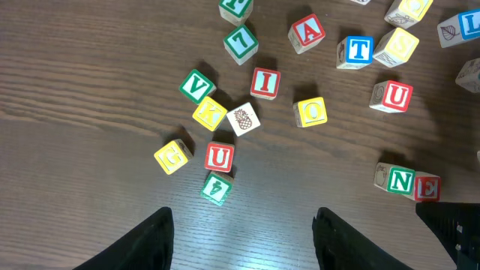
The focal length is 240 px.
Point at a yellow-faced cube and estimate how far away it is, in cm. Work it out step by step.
Pixel: (211, 112)
Edge pixels: (202, 125), (217, 103)
Apparent size = √((217 - 202)² + (125 - 103)²) = 27 px
Actual size ≈ 3.1 cm
Distance = focal length × actual size / apparent size = 240 × 3.1 / 27 = 27.6 cm
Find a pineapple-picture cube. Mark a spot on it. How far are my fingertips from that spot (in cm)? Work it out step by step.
Where the fingertips would meet: at (239, 221), depth ≈ 9.5 cm
Pineapple-picture cube: at (242, 117), depth ≈ 27.8 cm
Ahead = object depth - fingertip depth = 27.8 - 9.5 = 18.3 cm
Right of the fingertips ≈ 0.2 cm
Down from the fingertips ≈ -5.4 cm
Total distance = √(ahead² + right² + down²) = √(18.3² + 0.2² + (-5.4)²) = 19.1 cm
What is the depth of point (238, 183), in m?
0.313
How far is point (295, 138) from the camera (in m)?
0.309
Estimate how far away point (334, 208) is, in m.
0.313
